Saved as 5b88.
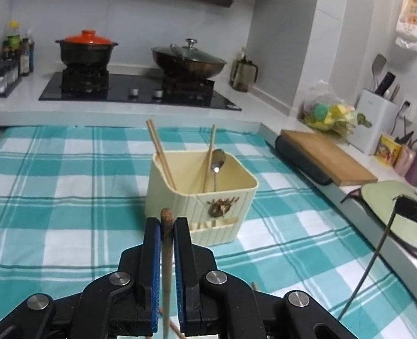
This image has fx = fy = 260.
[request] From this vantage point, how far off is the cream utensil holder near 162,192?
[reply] Approximately 394 millimeters.
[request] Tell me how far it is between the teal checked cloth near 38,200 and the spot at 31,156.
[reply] roughly 178 millimeters
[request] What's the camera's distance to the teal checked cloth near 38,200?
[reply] The teal checked cloth near 38,200 sits about 425 millimeters away.
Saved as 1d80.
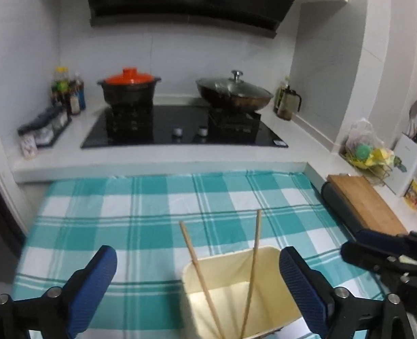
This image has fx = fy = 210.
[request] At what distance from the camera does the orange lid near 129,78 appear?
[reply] Around 663 millimeters.
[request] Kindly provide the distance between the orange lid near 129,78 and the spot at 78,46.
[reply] Straight line: 454 millimeters.
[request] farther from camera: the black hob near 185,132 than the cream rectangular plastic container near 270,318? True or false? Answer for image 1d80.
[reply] True
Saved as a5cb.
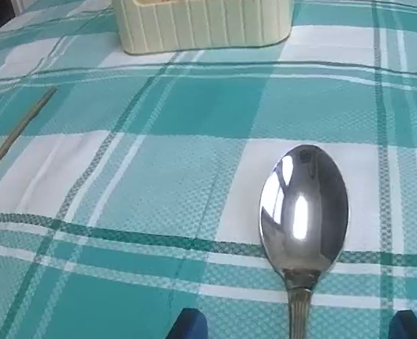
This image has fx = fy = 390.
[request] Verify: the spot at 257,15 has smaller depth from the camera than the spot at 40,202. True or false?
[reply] False
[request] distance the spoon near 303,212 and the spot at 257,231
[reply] 25 millimeters or so.
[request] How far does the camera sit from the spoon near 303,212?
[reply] Looks like 161 millimeters.
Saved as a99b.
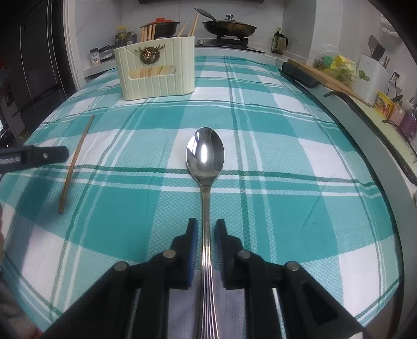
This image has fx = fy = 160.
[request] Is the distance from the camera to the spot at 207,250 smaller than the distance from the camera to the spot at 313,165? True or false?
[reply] True
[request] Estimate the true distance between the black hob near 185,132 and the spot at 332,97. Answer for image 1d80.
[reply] Somewhere around 675 millimeters.
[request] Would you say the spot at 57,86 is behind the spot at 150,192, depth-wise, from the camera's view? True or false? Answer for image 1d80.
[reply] True
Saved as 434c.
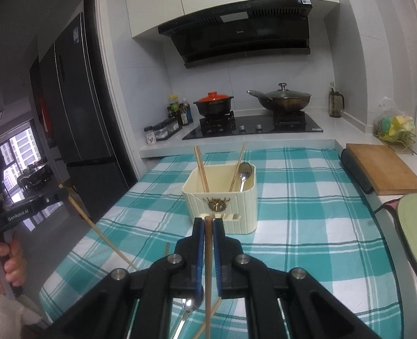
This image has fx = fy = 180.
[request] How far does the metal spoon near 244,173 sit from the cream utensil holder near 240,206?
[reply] About 111 millimeters apart.
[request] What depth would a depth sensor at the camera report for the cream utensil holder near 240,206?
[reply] 364 millimeters from the camera.
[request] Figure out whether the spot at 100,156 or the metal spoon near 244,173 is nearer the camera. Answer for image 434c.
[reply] The metal spoon near 244,173 is the nearer one.
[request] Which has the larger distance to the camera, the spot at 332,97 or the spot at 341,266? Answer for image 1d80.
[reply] The spot at 332,97 is further away.
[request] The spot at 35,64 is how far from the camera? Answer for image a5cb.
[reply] Maybe 387 millimeters.
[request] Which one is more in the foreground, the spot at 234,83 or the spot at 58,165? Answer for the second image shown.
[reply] the spot at 58,165
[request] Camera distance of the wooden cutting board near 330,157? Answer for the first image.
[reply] Close to 756 millimeters.
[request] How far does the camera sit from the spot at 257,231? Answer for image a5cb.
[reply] It's 175 millimeters away.
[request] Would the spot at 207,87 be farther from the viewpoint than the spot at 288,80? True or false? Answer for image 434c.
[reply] True
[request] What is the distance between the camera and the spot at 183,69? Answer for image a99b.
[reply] I'd estimate 245 millimeters.
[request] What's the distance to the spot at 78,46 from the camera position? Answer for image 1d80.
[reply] Its depth is about 748 millimeters.
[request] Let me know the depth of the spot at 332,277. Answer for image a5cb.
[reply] 150 millimeters, roughly.
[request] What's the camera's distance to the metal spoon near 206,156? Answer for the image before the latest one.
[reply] About 161 millimeters from the camera.
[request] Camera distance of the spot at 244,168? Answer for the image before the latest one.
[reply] Its depth is about 168 millimeters.
